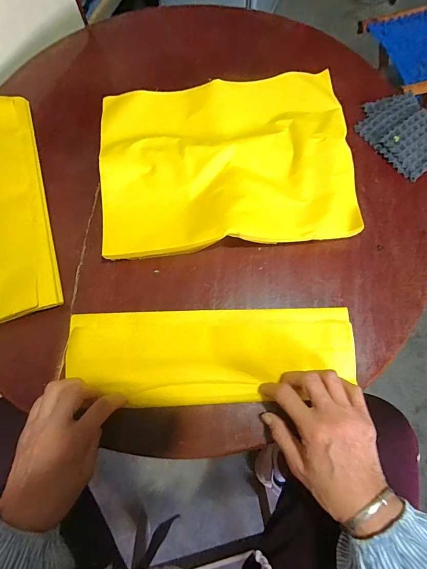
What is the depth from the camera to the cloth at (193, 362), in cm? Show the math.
Edge pixels: (64, 360), (354, 355)
Real size across the view: about 35.9 cm
Size in the image = sqrt((354 - 64)^2 + (360 - 355)^2) = 290 px
Focal length: about 310 px
Distance = focal length * real size / size in the image = 310 * 35.9 / 290 = 38.4 cm
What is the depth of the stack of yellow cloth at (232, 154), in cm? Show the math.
Edge pixels: (99, 182), (352, 156)
Real size across the view: about 36.9 cm
Size in the image = sqrt((352 - 99)^2 + (182 - 156)^2) = 254 px
Distance = focal length * real size / size in the image = 310 * 36.9 / 254 = 45.0 cm
